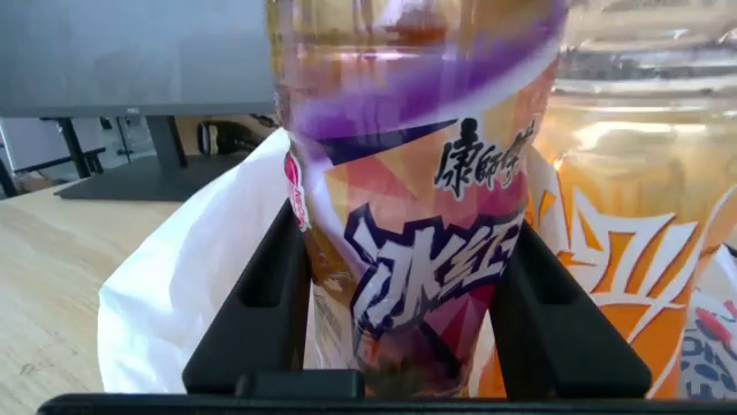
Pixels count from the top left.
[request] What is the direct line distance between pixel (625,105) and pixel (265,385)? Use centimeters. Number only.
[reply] 9.3
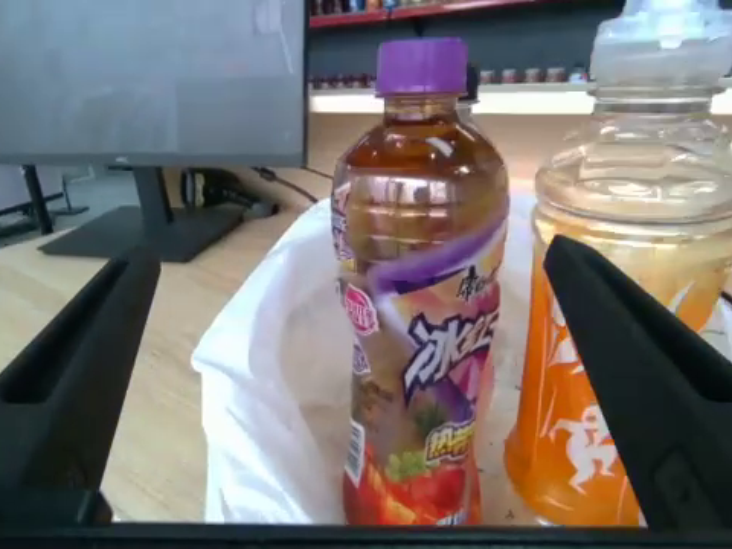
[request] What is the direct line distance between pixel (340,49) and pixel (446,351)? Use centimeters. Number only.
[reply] 225.7
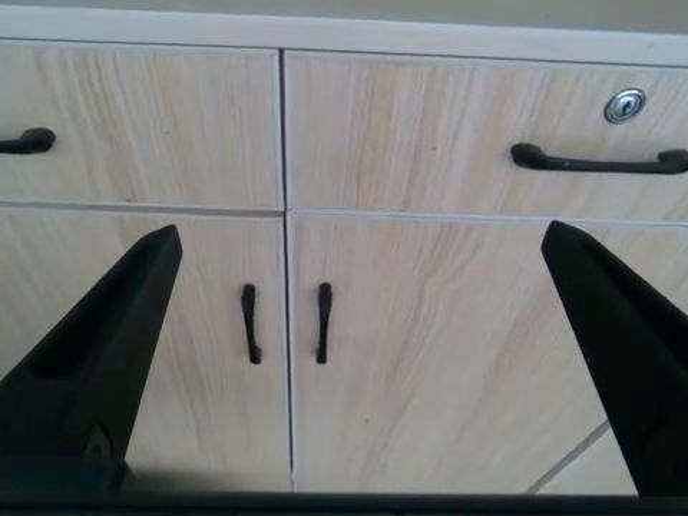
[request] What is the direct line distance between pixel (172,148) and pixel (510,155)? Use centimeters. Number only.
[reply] 25.8
